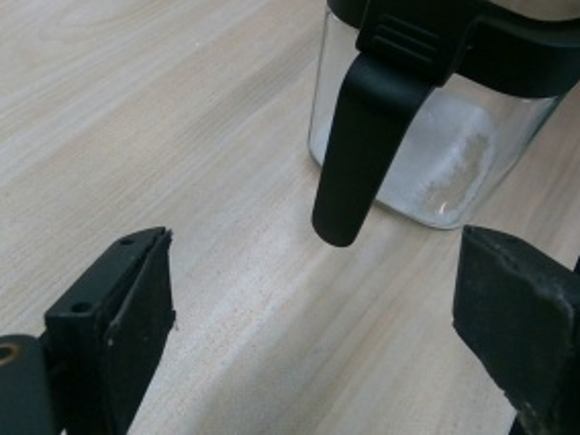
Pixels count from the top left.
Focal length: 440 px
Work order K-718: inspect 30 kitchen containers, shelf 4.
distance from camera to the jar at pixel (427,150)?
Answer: I'd estimate 13.7 centimetres.
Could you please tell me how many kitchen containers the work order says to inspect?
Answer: The work order says to inspect 30 kitchen containers.
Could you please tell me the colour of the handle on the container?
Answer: Black
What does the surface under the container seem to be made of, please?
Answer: It seems to be made of light wood or a wood-effect material.
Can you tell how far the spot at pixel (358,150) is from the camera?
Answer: Approximately 11.0 centimetres.
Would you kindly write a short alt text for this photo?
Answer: A gripper's two jaws are open in front of a clear container with a handle, standing on a tabletop.
